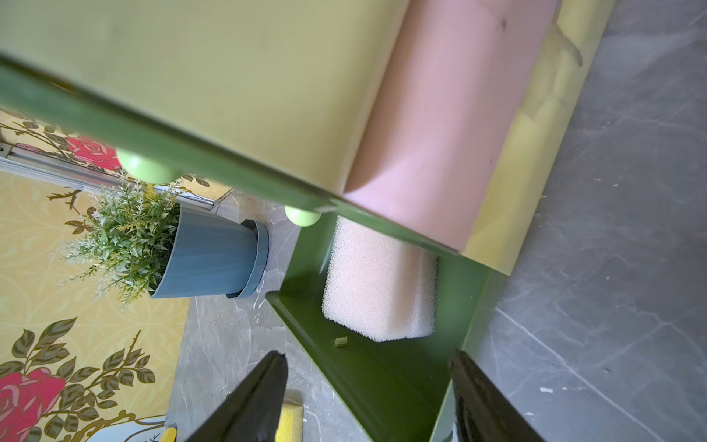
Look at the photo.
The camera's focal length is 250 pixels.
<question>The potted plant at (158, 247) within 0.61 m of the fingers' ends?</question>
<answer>yes</answer>
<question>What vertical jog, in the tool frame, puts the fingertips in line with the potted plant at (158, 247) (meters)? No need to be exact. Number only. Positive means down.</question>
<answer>0.09</answer>
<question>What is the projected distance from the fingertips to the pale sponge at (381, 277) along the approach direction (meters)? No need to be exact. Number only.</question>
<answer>0.07</answer>
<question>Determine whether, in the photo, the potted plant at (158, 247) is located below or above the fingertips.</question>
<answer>above</answer>
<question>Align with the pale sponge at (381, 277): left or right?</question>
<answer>right</answer>
